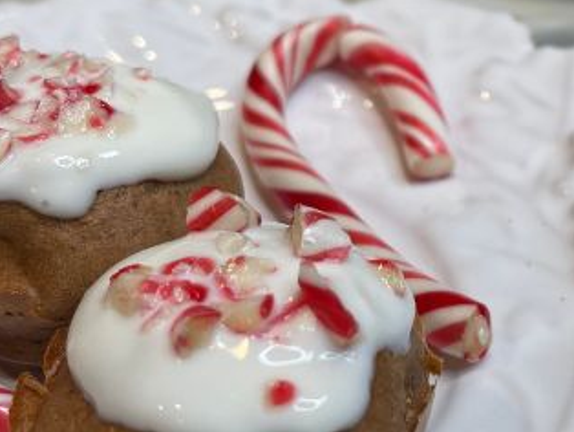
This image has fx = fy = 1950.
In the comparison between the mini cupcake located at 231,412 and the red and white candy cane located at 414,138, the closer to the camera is the mini cupcake.
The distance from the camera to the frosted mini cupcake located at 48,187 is 11.2 inches.
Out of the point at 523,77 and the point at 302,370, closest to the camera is the point at 302,370.
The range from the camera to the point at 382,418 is 10.5 inches.
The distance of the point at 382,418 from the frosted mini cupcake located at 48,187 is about 2.4 inches.
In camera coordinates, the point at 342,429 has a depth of 10.2 inches.
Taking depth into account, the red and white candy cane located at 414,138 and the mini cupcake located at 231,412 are 3.9 inches apart.
